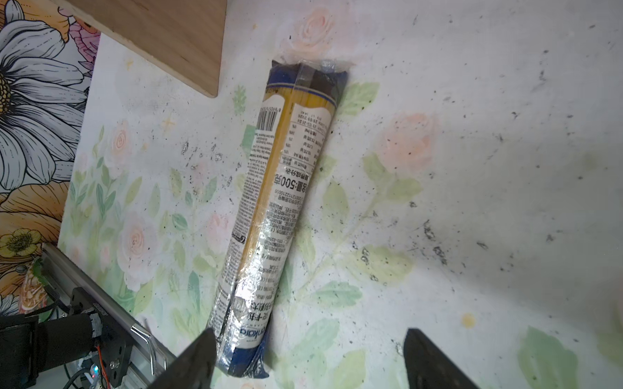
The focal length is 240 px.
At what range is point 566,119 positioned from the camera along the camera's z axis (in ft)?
0.489

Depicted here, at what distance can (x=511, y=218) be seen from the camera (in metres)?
0.154

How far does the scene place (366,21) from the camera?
224 millimetres

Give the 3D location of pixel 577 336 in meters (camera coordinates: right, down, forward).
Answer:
(0.155, 0.077, 0.132)

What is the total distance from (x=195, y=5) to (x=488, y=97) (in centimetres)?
31.4

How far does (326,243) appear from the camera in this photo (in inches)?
8.33

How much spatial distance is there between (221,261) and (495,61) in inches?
11.81

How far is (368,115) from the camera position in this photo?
0.689 ft

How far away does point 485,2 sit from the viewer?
0.180m

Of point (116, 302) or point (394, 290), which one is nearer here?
point (394, 290)

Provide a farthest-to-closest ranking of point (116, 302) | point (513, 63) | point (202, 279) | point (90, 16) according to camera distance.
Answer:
point (116, 302)
point (202, 279)
point (90, 16)
point (513, 63)

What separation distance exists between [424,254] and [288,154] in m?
0.131

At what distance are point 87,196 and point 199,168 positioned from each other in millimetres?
323

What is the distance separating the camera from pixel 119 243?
37.6cm

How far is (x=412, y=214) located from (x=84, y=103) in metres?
0.732

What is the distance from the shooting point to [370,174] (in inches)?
7.93

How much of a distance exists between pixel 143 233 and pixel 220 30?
28.7 cm

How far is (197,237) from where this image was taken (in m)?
0.292

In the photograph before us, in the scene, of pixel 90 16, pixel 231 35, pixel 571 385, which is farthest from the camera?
pixel 231 35

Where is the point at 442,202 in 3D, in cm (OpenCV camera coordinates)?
(9.7, 0.6, 17.3)

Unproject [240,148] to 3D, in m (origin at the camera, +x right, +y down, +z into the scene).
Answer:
(-0.083, -0.049, 0.277)

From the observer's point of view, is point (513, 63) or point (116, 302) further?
point (116, 302)
